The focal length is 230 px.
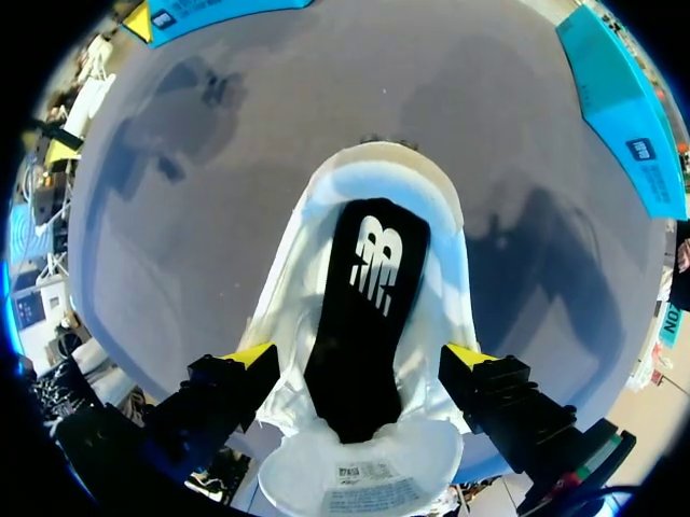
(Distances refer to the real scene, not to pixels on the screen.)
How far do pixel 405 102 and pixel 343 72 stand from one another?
0.220ft

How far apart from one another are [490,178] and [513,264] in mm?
84

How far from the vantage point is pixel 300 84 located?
0.157 meters

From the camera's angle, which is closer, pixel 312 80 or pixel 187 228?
pixel 312 80

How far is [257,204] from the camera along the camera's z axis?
0.572 ft

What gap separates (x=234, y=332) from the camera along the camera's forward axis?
7.53 inches

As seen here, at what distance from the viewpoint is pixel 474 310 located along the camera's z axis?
18.8cm

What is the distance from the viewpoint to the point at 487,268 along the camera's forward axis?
0.596ft

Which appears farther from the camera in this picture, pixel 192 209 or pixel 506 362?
pixel 192 209

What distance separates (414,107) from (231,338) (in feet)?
0.914

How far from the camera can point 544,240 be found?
0.176 m

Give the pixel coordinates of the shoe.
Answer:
(314, 270)

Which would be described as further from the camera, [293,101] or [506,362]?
[293,101]

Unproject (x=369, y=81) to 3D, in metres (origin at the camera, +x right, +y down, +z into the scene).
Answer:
(0.008, -0.167, 0.157)

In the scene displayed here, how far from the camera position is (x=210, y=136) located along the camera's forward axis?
0.164 meters

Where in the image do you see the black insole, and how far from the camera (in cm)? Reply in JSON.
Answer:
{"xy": [367, 292], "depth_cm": 13.9}

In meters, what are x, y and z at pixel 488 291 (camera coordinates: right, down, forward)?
(0.118, 0.024, 0.185)

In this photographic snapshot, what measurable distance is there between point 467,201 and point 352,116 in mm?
122

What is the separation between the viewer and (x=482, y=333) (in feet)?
0.628
